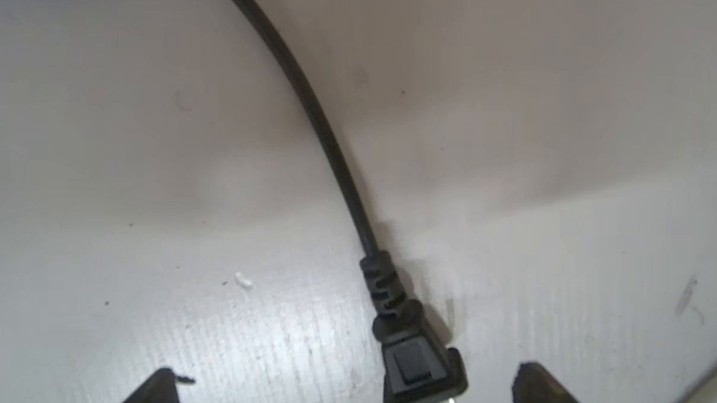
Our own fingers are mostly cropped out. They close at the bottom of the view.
Check the distance from my fingertips to the loose black two-pin plug at (422, 377). (in centimetres) Round it. Answer: 5
